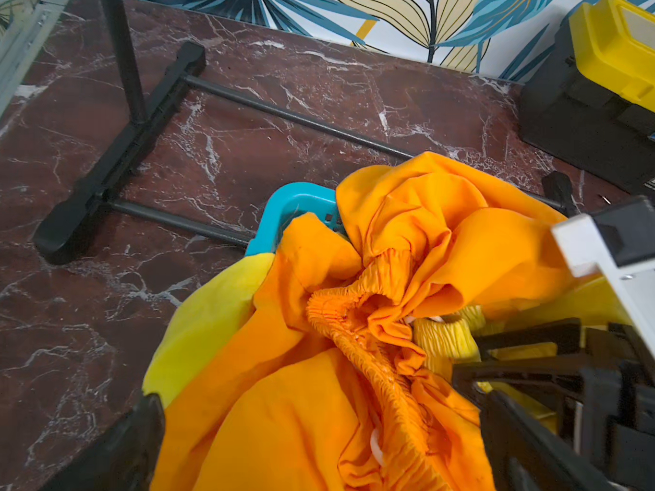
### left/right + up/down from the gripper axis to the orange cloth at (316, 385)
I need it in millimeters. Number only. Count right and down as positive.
[-4, 73]

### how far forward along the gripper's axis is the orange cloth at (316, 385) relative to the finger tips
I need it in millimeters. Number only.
62

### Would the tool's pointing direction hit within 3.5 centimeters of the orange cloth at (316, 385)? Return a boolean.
False

